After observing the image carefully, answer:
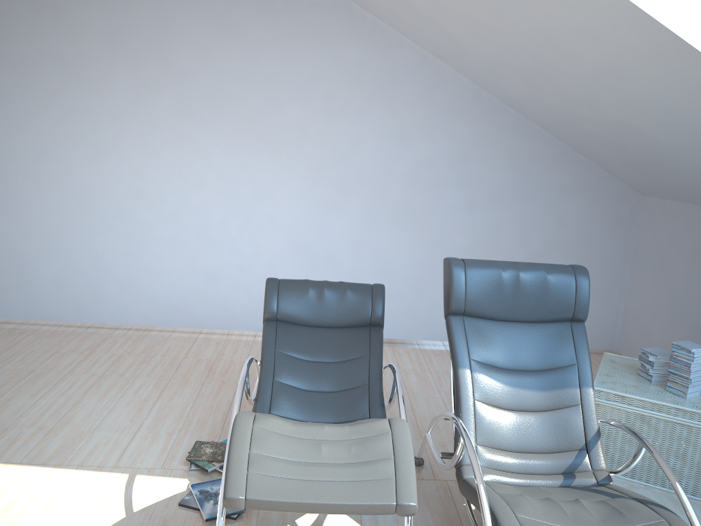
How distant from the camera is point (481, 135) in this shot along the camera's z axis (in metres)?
5.28

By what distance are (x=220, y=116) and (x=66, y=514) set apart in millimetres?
3356

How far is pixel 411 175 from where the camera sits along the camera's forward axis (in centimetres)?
532

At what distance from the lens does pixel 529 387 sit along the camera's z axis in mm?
2939

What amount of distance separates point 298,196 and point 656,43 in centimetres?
330

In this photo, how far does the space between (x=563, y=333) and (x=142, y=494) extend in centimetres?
227

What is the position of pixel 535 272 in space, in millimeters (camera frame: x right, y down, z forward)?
(943, 47, 3091)

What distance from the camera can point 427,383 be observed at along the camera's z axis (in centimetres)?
471

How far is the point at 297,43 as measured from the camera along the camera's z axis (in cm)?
506

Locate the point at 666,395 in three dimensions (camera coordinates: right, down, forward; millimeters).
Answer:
(1805, 757, 3468)

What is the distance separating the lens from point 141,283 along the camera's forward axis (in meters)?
5.42

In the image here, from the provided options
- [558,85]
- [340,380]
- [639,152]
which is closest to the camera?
[340,380]

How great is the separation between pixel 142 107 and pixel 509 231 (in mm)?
3361

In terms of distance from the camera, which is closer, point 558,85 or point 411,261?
point 558,85

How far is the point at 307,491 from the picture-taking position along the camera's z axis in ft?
6.49

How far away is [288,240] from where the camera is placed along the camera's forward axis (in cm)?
539

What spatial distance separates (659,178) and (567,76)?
4.80 ft

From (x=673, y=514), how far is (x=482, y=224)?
3.44m

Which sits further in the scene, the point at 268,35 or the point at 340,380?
the point at 268,35

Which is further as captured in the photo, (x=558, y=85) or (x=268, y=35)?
(x=268, y=35)

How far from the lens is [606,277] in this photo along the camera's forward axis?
5.58m

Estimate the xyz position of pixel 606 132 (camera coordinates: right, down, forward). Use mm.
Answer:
(1779, -907, 4224)

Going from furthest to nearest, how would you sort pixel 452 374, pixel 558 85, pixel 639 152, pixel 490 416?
1. pixel 639 152
2. pixel 558 85
3. pixel 452 374
4. pixel 490 416
